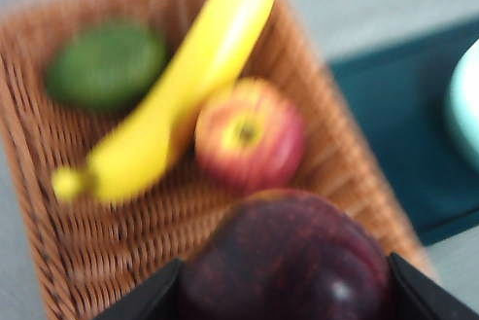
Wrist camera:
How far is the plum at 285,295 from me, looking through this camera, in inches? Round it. 4 inches.
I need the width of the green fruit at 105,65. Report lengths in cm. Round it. 6 centimetres.
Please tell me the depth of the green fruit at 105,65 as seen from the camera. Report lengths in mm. 285 millimetres.
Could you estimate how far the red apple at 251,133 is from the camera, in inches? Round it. 10 inches.
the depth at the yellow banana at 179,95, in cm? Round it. 29 centimetres.
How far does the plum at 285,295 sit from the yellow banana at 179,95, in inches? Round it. 9 inches.
